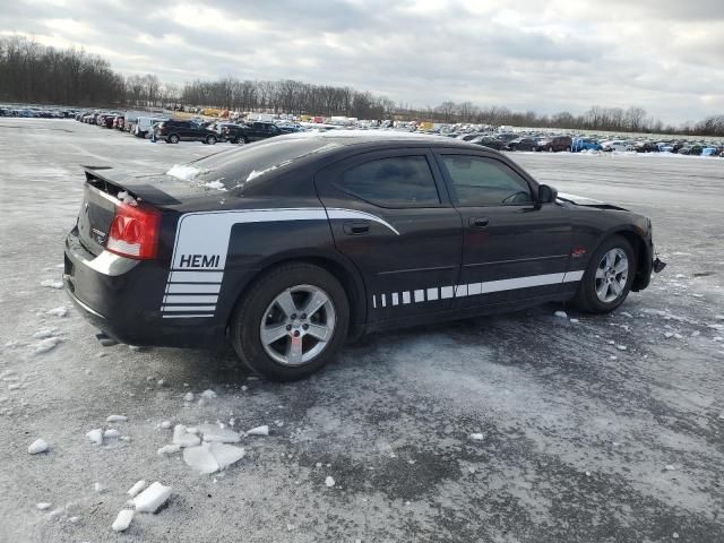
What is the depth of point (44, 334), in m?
4.484
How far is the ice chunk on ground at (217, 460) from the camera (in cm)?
307.4
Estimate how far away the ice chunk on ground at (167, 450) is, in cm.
310.1
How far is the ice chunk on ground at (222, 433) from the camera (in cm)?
327.5
